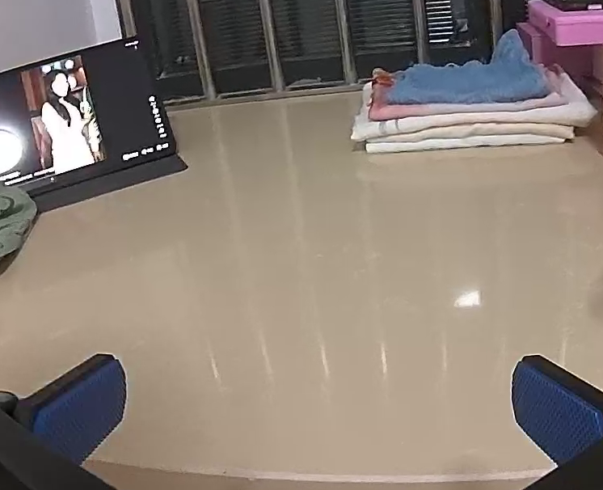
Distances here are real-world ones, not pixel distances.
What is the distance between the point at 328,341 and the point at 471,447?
5.24 inches

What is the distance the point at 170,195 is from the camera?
2.255ft

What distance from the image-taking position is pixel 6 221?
63.8cm

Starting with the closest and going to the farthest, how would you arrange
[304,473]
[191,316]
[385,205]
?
[304,473] < [191,316] < [385,205]

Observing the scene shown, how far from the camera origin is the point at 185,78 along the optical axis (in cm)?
108.9

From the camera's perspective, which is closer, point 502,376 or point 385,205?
point 502,376

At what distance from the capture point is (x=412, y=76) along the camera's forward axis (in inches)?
29.13

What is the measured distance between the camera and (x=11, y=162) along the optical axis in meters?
0.743

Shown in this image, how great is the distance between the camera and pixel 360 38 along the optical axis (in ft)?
3.285

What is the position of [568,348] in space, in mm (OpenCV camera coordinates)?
(167, 66, 348)

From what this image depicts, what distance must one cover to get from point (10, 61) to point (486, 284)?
81.5 centimetres

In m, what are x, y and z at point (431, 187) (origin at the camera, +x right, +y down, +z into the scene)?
(0.130, -0.057, 0.594)

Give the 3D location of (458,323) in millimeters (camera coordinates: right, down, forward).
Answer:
(105, 53, 391)

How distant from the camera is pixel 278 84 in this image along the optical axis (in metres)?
1.025

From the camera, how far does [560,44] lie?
2.222 ft

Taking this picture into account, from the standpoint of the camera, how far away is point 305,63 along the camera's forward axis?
1.038 meters

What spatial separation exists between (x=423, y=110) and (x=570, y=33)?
8.92 inches

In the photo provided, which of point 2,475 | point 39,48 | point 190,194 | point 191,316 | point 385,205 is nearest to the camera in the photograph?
point 2,475

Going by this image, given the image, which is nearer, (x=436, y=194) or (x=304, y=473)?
(x=304, y=473)

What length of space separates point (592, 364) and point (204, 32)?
0.892 m

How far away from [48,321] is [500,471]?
0.372 metres

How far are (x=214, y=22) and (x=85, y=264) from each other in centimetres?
62.9

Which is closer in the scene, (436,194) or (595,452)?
(595,452)
